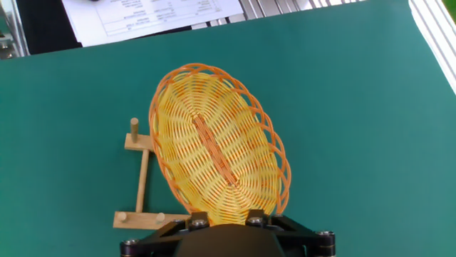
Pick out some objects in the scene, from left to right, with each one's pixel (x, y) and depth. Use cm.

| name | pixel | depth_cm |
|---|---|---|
| white printed paper | [100, 21] | 54.4 |
| wooden rack | [137, 219] | 46.0 |

